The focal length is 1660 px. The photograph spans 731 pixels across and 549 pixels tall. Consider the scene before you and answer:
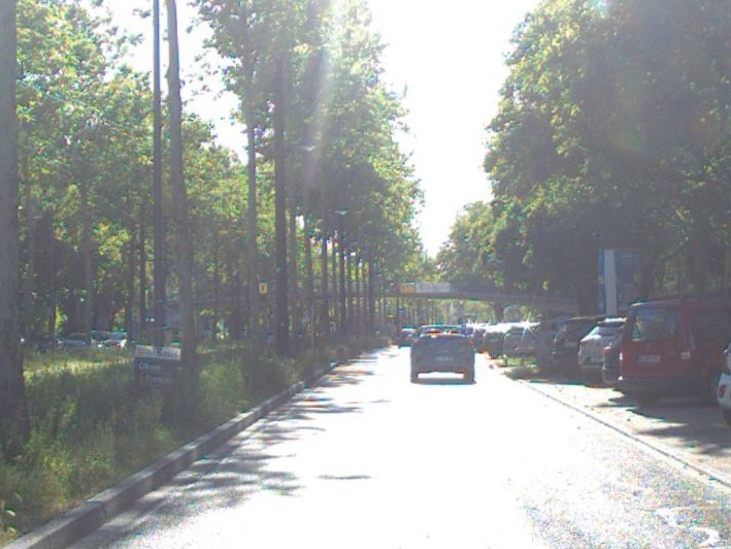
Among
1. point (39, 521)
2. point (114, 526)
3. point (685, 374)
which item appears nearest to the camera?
point (39, 521)

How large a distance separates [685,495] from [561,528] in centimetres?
268

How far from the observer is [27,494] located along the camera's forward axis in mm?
12765

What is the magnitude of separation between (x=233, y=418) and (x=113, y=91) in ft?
180

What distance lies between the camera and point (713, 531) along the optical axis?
484 inches

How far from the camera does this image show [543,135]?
61651 millimetres

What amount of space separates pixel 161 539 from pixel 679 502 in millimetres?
4848

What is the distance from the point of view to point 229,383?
1056 inches

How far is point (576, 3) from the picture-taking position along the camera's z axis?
136 ft

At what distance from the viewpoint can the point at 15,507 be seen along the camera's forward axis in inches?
478

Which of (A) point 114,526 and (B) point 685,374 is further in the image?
(B) point 685,374

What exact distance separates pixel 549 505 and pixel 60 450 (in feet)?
14.0

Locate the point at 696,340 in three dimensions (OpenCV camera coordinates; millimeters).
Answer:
(5821, 1089, 29052)

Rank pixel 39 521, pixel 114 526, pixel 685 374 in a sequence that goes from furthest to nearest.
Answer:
pixel 685 374
pixel 114 526
pixel 39 521

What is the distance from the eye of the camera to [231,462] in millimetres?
18294

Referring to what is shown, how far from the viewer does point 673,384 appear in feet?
95.6

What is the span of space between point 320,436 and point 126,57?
58.6m

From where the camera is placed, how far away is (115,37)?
261 ft

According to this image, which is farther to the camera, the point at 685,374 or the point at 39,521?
the point at 685,374

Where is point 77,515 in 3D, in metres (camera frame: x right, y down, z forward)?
(-2.09, 1.67, 12.20)

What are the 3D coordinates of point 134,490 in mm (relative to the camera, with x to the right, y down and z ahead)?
(-1955, 1754, 14198)

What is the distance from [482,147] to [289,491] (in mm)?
51807
